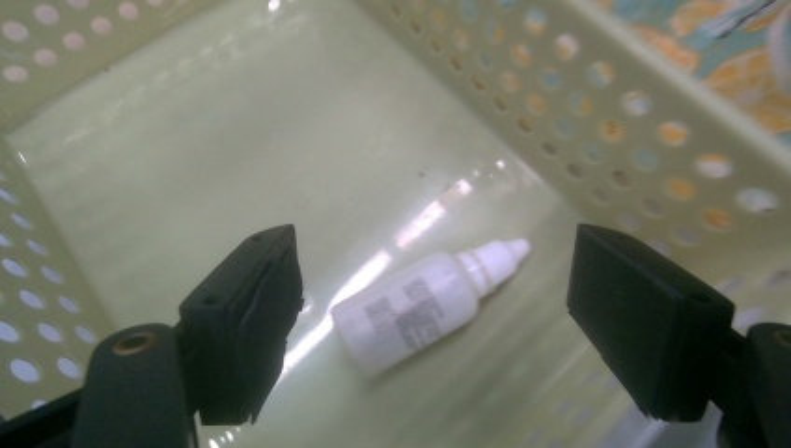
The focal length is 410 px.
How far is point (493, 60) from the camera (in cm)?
17.3
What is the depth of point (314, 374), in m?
0.170
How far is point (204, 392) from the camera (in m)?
0.069
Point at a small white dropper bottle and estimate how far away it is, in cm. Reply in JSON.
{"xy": [416, 305], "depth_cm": 14.9}
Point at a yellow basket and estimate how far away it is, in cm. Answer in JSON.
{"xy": [452, 133], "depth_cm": 20.4}
